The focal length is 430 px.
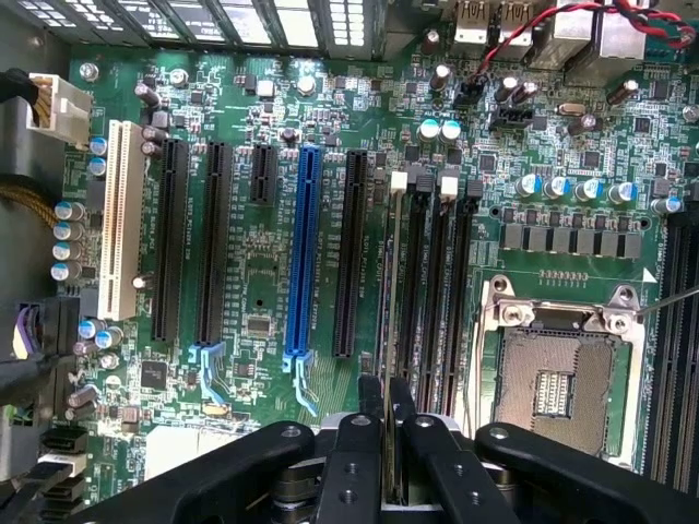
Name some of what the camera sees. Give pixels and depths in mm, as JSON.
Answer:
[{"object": "ram", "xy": [384, 294], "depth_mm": 193}, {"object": "open processor socket", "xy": [558, 382], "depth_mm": 191}]

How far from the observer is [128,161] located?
18.2 cm

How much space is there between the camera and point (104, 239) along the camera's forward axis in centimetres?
18.2

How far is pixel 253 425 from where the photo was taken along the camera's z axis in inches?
7.81

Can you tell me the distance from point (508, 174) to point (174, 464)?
7.88 inches

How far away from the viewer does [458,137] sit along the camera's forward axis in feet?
0.60

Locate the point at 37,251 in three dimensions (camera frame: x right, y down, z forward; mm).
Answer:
(-140, -7, 191)

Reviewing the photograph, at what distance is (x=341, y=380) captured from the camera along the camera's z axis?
0.644 feet

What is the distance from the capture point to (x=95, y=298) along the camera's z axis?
195 millimetres

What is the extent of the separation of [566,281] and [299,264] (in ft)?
0.39

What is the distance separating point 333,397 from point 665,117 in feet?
0.64

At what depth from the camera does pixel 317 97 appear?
193 mm

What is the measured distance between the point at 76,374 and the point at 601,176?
0.841 ft

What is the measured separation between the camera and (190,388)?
0.20m

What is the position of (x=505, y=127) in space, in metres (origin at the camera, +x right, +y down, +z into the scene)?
(0.069, -0.062, 0.189)
